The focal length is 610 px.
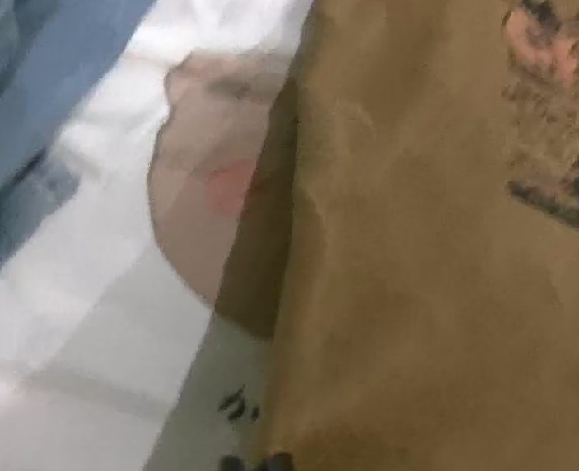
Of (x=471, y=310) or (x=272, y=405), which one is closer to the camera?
(x=272, y=405)

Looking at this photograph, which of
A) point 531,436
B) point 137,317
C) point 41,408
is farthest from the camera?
point 531,436

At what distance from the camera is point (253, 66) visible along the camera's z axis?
0.357m

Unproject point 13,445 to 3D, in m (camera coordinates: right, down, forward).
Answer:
(-0.128, 0.095, 0.248)

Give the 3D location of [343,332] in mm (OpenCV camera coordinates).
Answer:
(29, 51, 318)

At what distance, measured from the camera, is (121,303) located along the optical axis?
28.8 cm

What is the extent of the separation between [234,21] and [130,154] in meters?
0.115

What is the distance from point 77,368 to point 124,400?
0.090ft

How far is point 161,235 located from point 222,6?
0.158m

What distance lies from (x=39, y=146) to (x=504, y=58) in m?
0.331

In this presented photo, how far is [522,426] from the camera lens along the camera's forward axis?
13.33 inches

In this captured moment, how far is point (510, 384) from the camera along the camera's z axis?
0.343 metres

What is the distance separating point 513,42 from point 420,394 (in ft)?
0.941

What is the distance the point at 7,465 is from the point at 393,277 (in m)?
0.226

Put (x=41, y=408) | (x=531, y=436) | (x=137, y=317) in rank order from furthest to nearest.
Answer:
1. (x=531, y=436)
2. (x=137, y=317)
3. (x=41, y=408)

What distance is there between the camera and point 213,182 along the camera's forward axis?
0.325m

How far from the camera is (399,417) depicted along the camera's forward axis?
1.033 feet

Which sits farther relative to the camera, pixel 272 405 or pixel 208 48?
pixel 208 48

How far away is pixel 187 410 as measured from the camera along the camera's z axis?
0.928 ft

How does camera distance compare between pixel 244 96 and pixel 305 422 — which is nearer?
pixel 305 422

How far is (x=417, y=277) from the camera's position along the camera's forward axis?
0.344 metres

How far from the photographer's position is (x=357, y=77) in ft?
1.224

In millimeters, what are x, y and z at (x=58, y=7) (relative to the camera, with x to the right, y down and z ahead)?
(-131, -136, 319)
